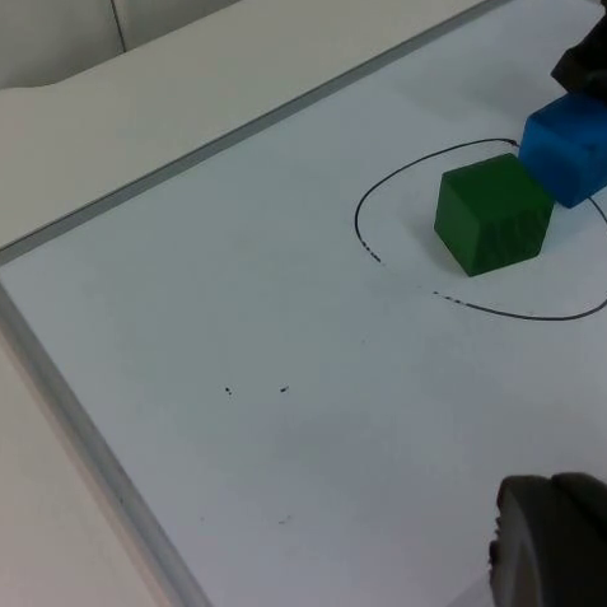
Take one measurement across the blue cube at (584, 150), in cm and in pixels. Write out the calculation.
Real size ≈ 6.8 cm
Opposite edges: (553, 101), (606, 185)
Apparent size = √((606 - 553)² + (185 - 101)²) = 99 px
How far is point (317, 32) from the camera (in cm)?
71.1
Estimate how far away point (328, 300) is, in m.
0.500
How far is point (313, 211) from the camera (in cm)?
55.6
